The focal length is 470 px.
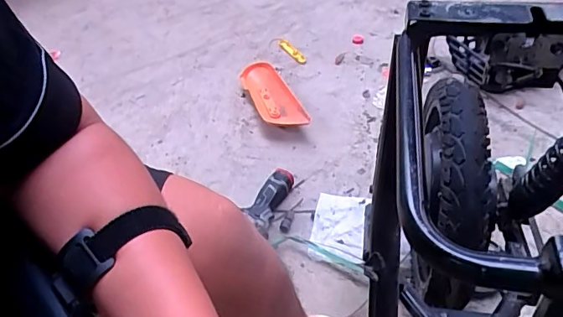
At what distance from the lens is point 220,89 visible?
140.7 cm

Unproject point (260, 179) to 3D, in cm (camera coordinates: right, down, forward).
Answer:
(-5.0, 5.2, 115.0)

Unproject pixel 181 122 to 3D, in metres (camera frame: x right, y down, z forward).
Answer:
(-0.281, -0.102, 1.326)

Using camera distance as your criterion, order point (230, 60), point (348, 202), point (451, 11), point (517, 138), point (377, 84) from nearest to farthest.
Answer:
point (451, 11) → point (348, 202) → point (517, 138) → point (377, 84) → point (230, 60)

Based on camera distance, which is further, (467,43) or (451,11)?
(467,43)

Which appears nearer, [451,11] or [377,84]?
[451,11]

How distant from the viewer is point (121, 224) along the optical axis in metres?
0.337

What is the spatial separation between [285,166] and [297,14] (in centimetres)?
68.8

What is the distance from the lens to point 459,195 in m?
0.614

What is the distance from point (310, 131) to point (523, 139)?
0.538 metres

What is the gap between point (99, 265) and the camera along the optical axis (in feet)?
1.044

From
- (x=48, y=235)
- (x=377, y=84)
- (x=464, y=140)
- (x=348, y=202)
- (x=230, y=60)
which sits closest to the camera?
(x=48, y=235)

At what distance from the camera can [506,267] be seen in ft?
0.829

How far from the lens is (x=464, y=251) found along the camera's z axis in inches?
10.27

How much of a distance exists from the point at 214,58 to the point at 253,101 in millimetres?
250

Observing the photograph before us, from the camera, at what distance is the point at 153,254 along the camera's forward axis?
1.080 feet

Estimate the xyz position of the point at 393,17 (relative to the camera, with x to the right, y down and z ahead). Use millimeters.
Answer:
(365, -461, 1539)

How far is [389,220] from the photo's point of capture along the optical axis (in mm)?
476

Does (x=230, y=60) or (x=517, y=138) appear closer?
(x=517, y=138)

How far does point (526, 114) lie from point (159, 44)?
115.4 cm

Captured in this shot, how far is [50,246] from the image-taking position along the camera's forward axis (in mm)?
338

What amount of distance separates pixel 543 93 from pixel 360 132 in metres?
0.515

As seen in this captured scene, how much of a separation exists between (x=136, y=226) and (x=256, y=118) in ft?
3.130
